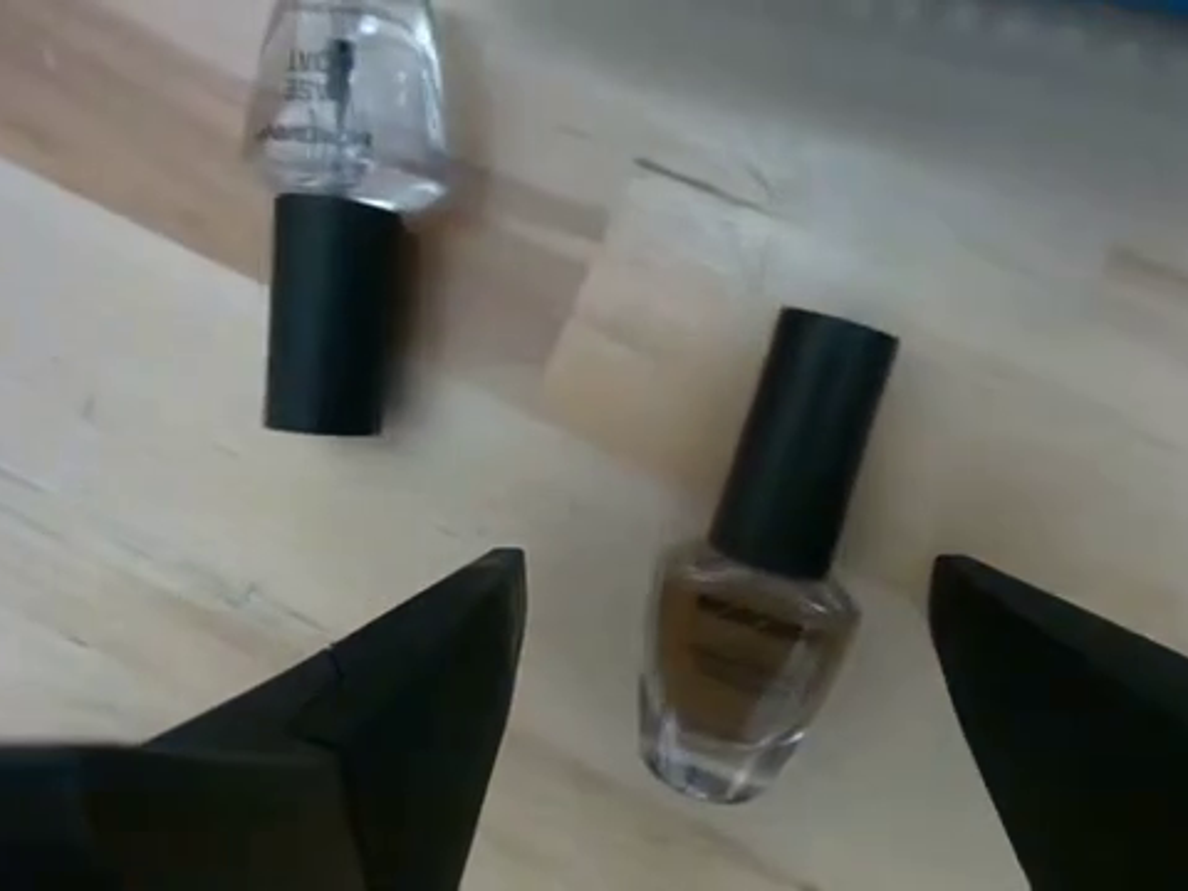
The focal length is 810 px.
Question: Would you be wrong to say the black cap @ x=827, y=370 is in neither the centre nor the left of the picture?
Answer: no

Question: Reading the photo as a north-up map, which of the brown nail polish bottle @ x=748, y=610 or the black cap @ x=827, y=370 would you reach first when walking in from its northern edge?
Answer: the black cap

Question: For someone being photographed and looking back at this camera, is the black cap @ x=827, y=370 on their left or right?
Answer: left

